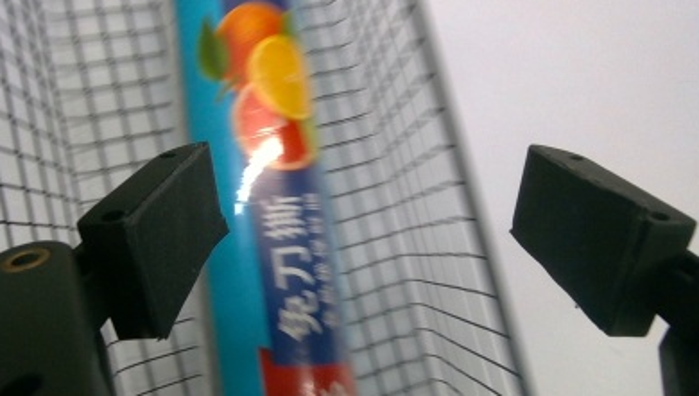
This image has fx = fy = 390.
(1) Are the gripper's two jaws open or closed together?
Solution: Open
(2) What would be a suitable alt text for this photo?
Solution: A robot gripper hovers over a wire basket holding a long blue package decorated with citrus fruit and Chinese characters.
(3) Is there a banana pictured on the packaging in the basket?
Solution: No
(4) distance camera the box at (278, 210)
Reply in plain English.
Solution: Looks like 0.137 m.
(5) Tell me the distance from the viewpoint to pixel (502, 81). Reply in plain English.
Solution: Roughly 0.226 m.
